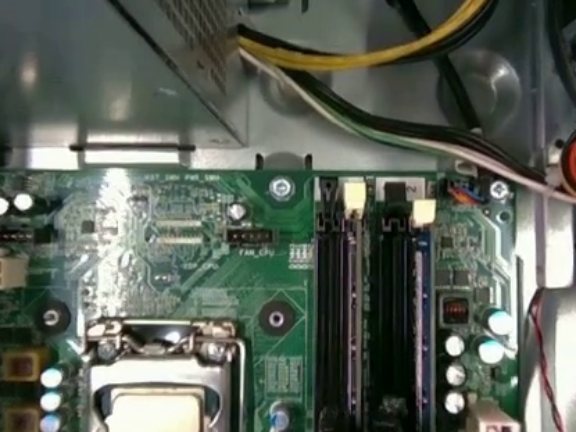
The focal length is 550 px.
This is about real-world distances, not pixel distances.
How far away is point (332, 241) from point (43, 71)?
0.101m

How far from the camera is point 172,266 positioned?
0.617 ft

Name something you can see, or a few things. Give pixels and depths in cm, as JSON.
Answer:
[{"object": "green motherboard", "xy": [164, 243], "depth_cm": 18.9}]

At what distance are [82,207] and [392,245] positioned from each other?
0.104 metres

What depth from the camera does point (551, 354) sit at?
0.192m

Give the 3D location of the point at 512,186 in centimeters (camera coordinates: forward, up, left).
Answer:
(18.1, 1.0, -7.6)

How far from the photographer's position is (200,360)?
183 millimetres

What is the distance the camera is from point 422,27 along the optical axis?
7.61 inches

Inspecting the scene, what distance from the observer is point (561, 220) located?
18.5cm

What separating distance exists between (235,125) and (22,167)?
0.270 feet

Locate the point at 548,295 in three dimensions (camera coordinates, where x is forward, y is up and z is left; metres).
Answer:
(0.191, -0.029, -0.094)

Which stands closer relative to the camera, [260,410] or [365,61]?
[365,61]

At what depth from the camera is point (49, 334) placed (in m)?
0.189

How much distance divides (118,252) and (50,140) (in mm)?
44

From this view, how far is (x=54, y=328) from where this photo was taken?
18.9cm

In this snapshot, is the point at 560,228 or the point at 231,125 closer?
the point at 231,125

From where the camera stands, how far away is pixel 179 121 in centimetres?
15.3
